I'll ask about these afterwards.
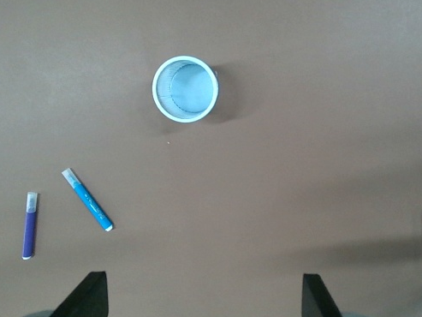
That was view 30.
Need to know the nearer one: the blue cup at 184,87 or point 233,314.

blue cup at 184,87

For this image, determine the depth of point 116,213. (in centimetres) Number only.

61.0

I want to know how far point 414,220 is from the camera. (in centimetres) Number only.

56.1

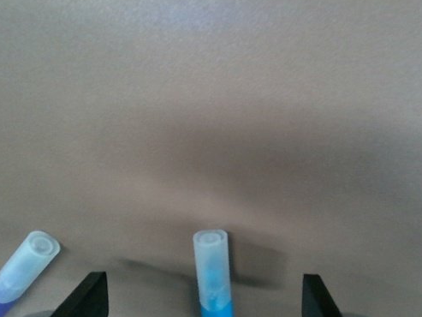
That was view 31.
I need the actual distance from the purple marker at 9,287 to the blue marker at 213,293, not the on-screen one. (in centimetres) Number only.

9.6

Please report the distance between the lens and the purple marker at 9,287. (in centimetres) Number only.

15.9

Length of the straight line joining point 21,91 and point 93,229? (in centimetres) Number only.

6.9

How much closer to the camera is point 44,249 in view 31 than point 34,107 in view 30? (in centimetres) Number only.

42.6

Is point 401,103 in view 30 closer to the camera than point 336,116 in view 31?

no

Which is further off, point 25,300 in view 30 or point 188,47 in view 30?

point 25,300 in view 30

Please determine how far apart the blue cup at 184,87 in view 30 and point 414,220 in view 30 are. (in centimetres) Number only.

46.2

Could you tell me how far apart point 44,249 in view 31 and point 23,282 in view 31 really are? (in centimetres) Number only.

1.9

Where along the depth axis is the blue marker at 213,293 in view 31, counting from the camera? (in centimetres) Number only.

15.3

